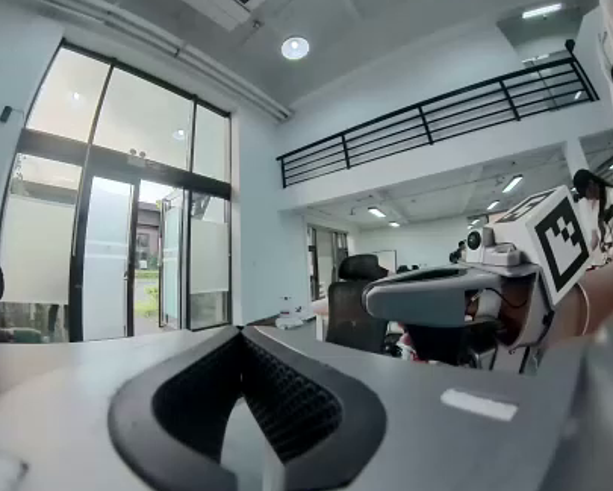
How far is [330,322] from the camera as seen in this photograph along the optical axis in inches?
65.17

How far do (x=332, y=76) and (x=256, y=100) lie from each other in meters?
1.73

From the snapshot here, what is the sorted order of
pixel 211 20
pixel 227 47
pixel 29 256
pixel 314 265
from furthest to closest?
pixel 314 265 > pixel 227 47 > pixel 211 20 > pixel 29 256

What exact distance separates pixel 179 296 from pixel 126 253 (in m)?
1.01

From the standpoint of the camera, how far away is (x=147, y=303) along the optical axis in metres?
2.96

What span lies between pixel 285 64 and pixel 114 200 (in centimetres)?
428.3

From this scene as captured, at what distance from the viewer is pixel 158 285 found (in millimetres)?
3155

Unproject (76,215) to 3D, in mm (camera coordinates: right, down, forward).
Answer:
(-2604, -279, 1758)

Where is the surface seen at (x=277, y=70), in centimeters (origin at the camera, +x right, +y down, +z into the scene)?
(-41.8, -372.8, 408.2)

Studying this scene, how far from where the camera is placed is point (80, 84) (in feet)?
5.30

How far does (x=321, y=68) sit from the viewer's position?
13.468 ft

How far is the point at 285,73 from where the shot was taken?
13.712ft

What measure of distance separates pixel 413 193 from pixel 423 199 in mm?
678

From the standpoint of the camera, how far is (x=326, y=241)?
6916 millimetres

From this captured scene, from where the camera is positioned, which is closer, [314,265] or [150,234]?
[150,234]

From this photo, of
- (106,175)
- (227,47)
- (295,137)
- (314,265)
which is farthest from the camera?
(314,265)

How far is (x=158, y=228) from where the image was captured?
309.2cm

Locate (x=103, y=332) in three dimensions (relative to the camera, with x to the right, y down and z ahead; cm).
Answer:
(-237.0, 117.7, 202.3)

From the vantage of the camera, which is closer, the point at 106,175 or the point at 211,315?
the point at 106,175

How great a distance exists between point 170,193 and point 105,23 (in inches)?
113.54

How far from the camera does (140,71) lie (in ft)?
7.77

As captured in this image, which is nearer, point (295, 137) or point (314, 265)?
point (295, 137)

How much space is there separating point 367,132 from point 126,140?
405.1cm
